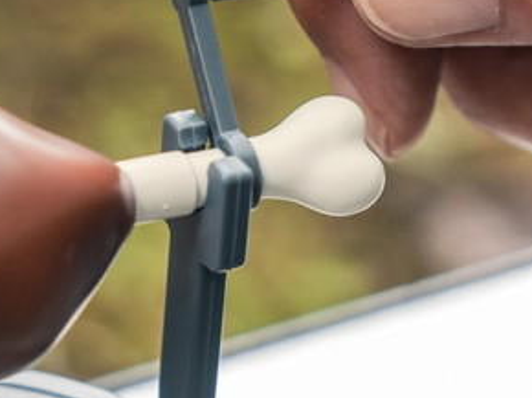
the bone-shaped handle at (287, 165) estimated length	0.026 meters
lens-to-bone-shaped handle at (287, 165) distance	0.290 meters
